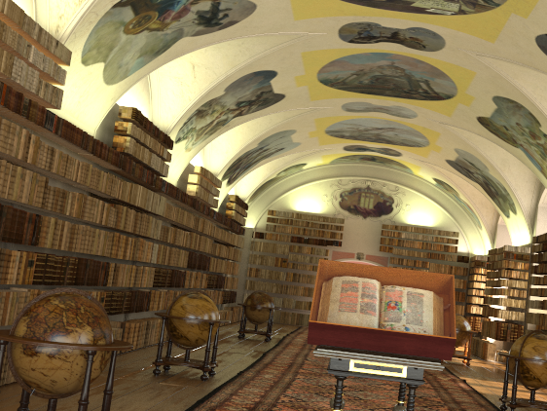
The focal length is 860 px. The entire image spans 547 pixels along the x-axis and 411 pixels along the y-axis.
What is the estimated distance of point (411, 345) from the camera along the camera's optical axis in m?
7.28

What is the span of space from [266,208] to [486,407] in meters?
24.7

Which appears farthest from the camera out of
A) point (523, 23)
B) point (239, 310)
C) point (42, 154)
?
point (239, 310)

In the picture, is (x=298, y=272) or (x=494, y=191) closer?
(x=494, y=191)

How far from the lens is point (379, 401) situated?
13.8 metres

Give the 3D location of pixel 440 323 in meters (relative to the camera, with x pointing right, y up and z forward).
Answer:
(1.43, -1.01, 7.31)

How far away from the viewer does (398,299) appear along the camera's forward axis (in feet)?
24.7

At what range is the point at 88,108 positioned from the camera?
16.1m

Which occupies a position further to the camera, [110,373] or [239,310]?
[239,310]

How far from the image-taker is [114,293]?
57.6 feet

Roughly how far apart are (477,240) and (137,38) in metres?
25.5

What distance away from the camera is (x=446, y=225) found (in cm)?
3809

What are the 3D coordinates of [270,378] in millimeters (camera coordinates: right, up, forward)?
(-47, -3072, 15551)

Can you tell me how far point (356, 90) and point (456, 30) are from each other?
278 inches

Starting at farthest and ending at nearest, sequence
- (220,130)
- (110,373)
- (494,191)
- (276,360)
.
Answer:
(494,191)
(220,130)
(276,360)
(110,373)

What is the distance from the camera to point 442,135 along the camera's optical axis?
28294 millimetres

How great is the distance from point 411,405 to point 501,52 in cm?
1219

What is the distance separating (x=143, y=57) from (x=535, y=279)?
12.3 metres

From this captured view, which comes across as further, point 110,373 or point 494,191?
point 494,191

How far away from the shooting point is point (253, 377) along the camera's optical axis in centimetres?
1541

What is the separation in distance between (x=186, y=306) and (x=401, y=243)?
2389 cm

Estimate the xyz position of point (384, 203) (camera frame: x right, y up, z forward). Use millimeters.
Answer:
(4998, 106, 38426)

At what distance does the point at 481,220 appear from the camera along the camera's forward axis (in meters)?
36.2
